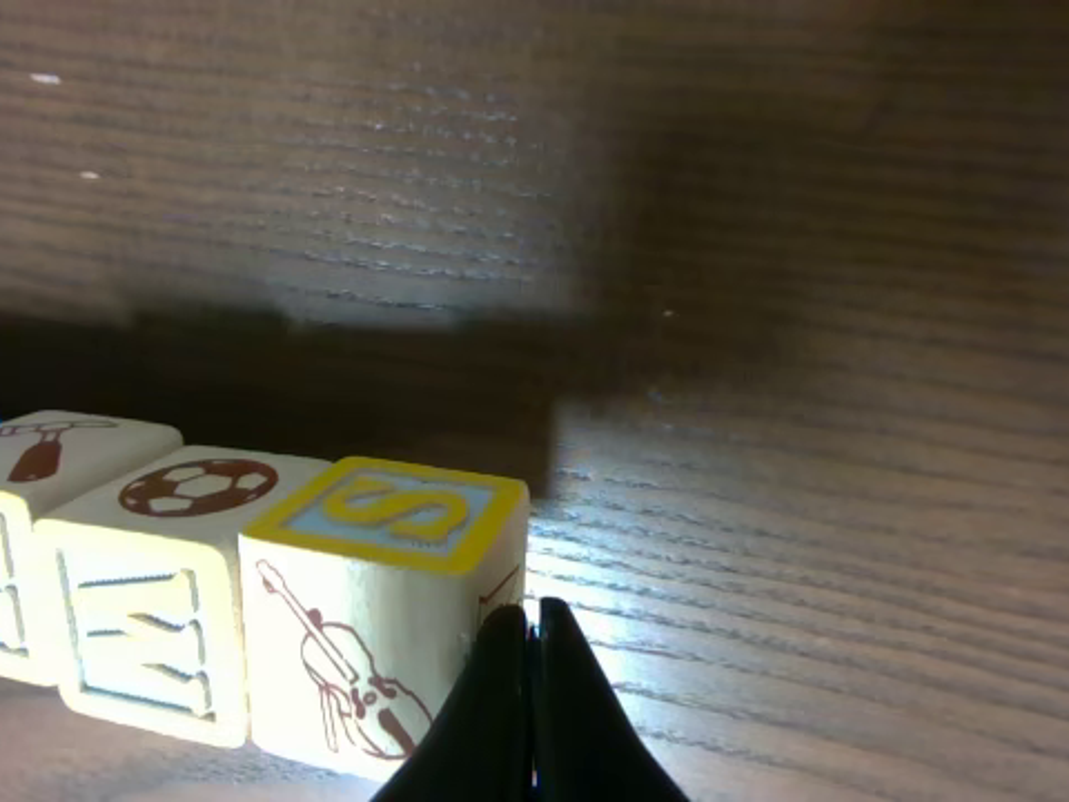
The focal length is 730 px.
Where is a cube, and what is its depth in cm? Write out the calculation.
Pixel: (381, 558)
Opposite edges: (243, 599), (475, 633)
Size in pixels = sqrt((475 - 243)^2 + (633 - 599)^2) = 234 px
Actual size ≈ 2.9 cm
Depth = focal length * actual size / size in pixels = 730 * 2.9 / 234 = 9.0 cm
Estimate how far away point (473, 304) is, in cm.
12.5
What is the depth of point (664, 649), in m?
0.134
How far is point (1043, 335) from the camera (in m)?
0.113
